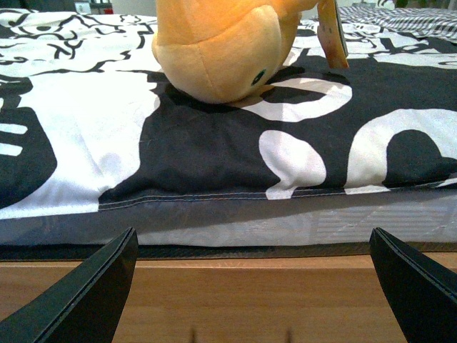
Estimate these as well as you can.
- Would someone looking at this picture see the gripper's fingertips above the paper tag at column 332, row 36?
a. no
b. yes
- a
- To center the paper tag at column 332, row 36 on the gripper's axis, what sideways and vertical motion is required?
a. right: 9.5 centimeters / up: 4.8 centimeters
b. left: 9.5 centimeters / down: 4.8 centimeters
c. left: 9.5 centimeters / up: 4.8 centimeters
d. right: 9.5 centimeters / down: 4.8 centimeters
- a
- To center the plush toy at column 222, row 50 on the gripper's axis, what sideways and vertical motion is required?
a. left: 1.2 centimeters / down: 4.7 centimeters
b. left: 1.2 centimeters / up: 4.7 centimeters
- b
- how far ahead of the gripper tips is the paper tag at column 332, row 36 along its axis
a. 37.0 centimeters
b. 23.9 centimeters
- b
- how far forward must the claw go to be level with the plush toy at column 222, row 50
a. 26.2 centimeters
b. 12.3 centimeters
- b
